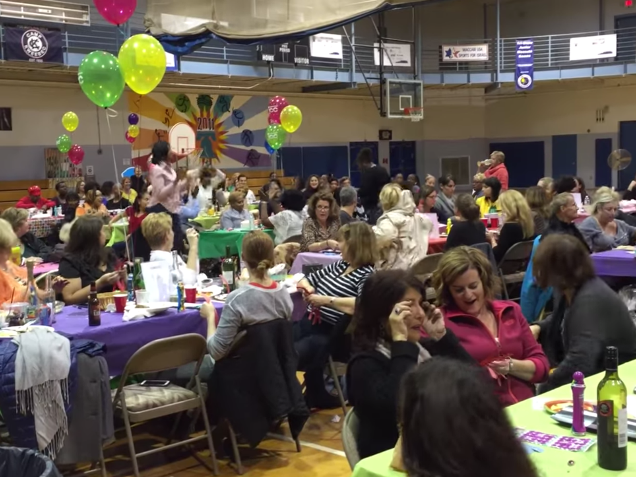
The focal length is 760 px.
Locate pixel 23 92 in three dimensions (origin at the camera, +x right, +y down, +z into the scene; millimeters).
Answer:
(-5375, -2658, 13750)

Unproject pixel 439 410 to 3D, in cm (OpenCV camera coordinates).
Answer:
(22, 31, 140)

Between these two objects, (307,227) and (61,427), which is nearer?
(61,427)

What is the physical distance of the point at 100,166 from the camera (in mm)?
14939

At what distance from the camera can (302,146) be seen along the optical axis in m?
18.2

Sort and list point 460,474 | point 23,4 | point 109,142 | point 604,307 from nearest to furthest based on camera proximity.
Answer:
1. point 460,474
2. point 604,307
3. point 23,4
4. point 109,142

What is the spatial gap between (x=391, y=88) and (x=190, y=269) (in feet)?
37.1

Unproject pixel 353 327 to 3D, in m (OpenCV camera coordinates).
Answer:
(0.13, 0.31, 2.70)

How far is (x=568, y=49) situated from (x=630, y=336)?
1685 centimetres

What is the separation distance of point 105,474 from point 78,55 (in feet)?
33.0

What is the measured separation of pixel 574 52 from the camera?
16729mm

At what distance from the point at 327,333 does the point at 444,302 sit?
1640 millimetres

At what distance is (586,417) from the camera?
2.39 metres

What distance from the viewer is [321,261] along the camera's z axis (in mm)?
6638

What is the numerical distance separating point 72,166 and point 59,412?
11634 millimetres

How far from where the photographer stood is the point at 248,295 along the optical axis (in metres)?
4.00

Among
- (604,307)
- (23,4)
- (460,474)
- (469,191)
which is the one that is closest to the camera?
(460,474)

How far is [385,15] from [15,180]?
9.05m

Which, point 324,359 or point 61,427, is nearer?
point 61,427

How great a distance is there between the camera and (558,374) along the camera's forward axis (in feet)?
10.4

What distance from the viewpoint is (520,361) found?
10.2 feet

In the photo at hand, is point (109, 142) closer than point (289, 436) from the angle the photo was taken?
No

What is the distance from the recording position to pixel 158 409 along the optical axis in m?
3.90
